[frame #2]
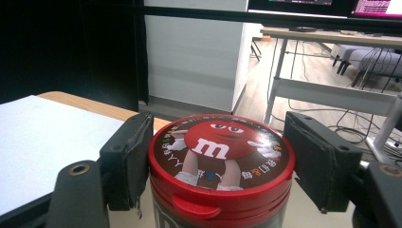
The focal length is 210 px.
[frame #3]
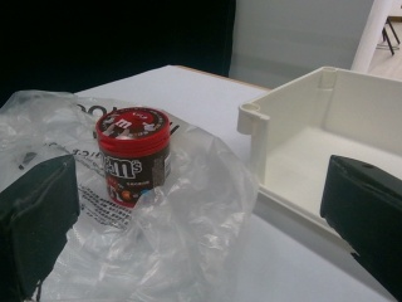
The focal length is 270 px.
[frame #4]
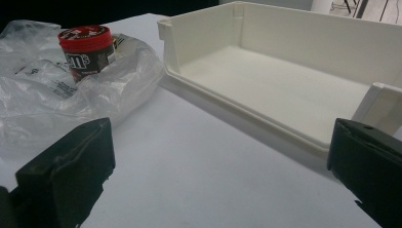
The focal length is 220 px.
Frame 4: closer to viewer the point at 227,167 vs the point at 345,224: the point at 345,224
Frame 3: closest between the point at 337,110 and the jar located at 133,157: the jar located at 133,157
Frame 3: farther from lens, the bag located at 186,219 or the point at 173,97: the point at 173,97
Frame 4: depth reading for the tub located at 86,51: 0.28 m
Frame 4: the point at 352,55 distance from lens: 0.31 m
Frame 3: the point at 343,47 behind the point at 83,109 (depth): 1.18 m
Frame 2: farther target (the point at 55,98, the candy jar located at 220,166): the point at 55,98
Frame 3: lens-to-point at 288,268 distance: 0.21 m
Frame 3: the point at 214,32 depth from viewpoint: 1.42 m
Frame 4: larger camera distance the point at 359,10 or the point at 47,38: the point at 359,10
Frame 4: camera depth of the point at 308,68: 0.36 m
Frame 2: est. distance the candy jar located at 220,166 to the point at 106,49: 1.32 m
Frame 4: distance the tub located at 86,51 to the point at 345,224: 0.32 m
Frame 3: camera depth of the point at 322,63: 1.63 m
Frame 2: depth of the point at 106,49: 1.20 m
